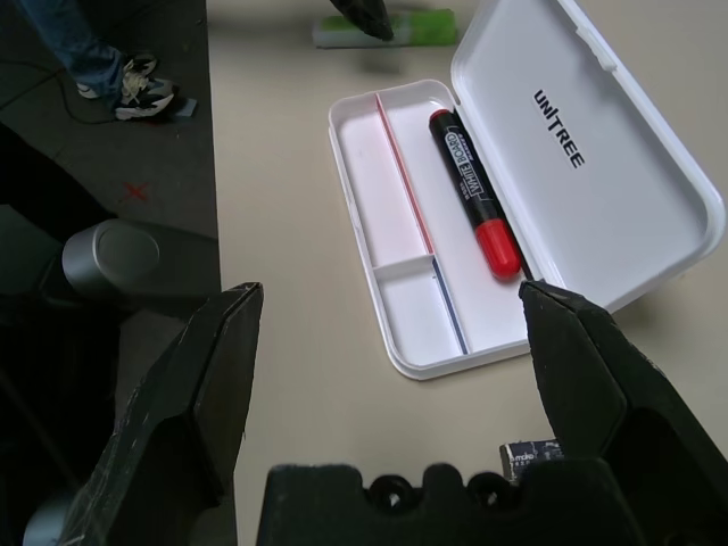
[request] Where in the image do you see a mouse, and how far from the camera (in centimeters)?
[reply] This photo doesn't show any mouse.
